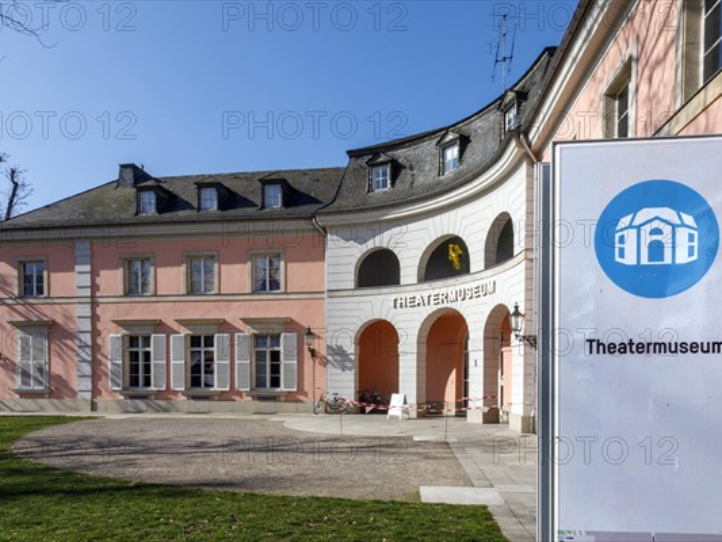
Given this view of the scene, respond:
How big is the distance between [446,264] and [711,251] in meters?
15.7

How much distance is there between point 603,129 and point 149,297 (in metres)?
16.5

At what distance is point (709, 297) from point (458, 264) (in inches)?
565

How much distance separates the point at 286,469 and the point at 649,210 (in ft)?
25.2

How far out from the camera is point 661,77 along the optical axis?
6.72 metres

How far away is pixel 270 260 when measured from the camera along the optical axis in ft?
64.7

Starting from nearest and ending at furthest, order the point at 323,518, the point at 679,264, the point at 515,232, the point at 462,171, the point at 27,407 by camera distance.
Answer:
the point at 679,264 → the point at 323,518 → the point at 515,232 → the point at 462,171 → the point at 27,407

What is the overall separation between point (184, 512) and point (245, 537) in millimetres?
1238

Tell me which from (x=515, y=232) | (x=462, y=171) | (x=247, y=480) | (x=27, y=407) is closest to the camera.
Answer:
(x=247, y=480)

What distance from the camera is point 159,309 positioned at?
20.1 meters

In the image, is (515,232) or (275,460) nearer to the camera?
(275,460)

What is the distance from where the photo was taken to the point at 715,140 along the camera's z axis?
2.50 metres

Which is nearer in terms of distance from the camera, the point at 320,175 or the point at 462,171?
the point at 462,171

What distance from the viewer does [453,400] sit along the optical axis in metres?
17.8

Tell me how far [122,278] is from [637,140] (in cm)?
2049

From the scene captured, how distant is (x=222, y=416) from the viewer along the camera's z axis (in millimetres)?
18045

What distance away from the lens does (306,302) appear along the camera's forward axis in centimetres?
1923

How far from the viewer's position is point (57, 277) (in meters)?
20.8

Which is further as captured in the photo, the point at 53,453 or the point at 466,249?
the point at 466,249

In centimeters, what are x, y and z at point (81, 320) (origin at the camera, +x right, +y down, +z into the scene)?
(-1045, 185, 2051)

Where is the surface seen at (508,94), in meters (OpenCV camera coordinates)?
(3.93, -4.71, 14.71)

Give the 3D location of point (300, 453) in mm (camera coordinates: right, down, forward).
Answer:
(-1174, 3508, 10589)

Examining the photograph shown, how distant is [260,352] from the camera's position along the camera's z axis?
19571mm
